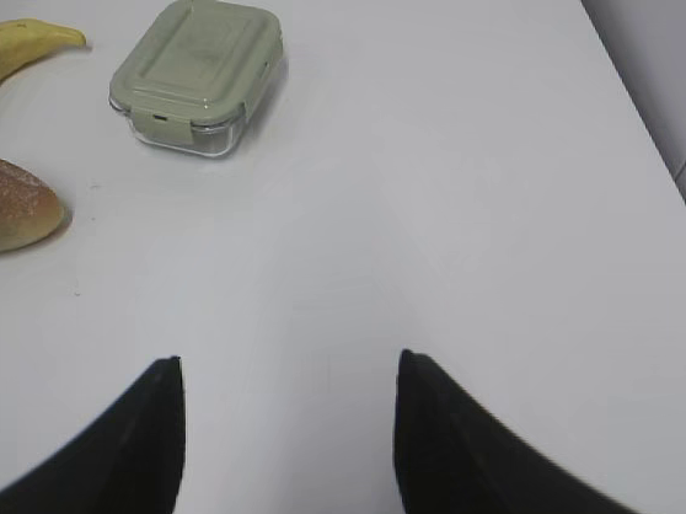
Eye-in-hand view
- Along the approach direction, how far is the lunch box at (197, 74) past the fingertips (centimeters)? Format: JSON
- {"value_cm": 36}
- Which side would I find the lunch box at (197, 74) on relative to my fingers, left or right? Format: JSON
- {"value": "left"}
